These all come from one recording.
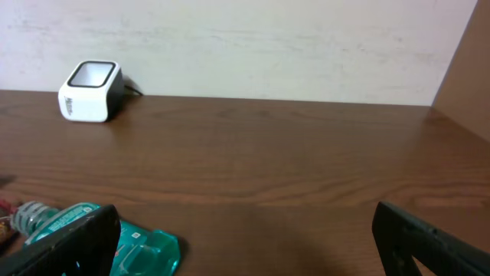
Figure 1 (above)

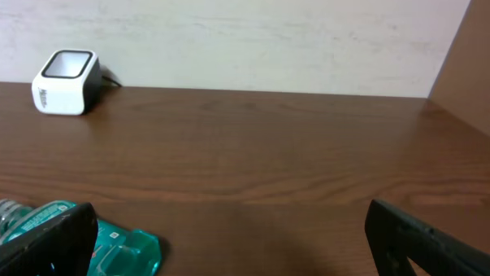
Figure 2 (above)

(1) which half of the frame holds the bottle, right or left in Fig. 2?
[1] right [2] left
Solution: [2] left
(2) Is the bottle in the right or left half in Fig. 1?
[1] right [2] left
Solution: [2] left
